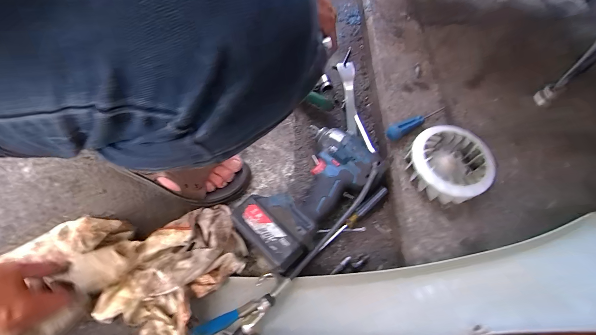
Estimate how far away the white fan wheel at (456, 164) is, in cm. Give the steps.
Edge pixels: (405, 166), (497, 166)
Physical span parallel to the image plane ~ 14.9 cm
Span in the image = 497 - 405 = 92 px
Focal length ~ 270 px
Distance from the camera = focal length * physical span / span in the image = 270 * 14.9 / 92 = 43.7 cm
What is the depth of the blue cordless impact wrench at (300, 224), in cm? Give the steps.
Edge pixels: (357, 136), (254, 247)
Physical span parallel to the image plane ~ 25.2 cm
Span in the image = sqrt((357 - 254)**2 + (247 - 136)**2) = 151 px
Distance from the camera = focal length * physical span / span in the image = 270 * 25.2 / 151 = 45.1 cm
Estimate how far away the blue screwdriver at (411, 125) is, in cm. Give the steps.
Edge pixels: (386, 136), (444, 107)
Physical span parallel to the image plane ~ 12.0 cm
Span in the image = sqrt((444 - 386)**2 + (136 - 107)**2) = 65 px
Distance from the camera = focal length * physical span / span in the image = 270 * 12.0 / 65 = 49.8 cm
